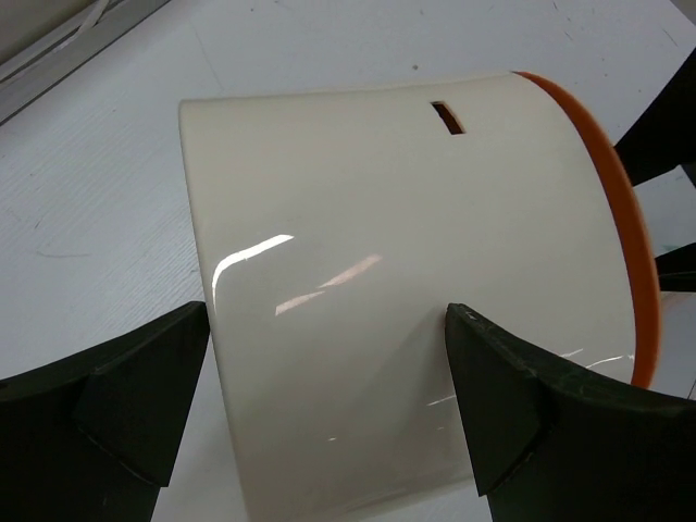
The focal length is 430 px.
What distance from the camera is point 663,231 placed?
0.515 meters

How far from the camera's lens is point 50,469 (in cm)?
7.1

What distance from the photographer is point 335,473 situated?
0.489ft

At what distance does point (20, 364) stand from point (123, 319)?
0.263 feet

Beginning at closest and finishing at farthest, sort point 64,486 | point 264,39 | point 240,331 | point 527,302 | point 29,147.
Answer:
point 64,486, point 240,331, point 527,302, point 29,147, point 264,39

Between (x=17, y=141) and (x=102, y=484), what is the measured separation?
38.3 centimetres

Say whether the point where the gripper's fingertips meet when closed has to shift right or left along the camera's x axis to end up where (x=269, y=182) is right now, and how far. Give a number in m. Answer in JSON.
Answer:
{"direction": "left", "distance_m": 0.020}

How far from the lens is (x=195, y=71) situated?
407mm

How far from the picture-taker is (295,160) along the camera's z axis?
159mm

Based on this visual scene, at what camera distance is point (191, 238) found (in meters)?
0.378

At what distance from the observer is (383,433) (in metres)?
0.149

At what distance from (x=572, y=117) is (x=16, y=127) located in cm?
42.0

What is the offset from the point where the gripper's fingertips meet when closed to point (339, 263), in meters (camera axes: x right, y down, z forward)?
(0.005, -0.017, -0.002)

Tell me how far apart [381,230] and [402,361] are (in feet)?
0.155

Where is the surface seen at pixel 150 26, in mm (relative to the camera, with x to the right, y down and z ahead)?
(-181, -229, 405)

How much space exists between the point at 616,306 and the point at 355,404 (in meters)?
0.113

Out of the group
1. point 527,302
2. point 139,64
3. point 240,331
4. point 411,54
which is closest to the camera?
point 240,331

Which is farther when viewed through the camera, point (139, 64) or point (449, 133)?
point (139, 64)

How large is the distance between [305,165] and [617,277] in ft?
0.436

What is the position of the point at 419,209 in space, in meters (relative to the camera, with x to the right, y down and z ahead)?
(0.030, -0.021, 0.160)

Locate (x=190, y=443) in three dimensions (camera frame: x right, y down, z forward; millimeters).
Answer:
(-122, 146, 348)

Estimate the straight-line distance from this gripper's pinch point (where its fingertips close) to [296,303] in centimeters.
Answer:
1.3

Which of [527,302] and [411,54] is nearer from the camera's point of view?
[527,302]

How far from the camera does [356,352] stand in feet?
0.474

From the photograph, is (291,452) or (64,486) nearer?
(64,486)

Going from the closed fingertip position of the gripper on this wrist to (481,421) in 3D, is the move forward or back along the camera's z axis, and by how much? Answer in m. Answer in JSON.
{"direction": "back", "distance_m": 0.039}

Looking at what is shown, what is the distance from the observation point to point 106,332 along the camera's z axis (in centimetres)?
34.7
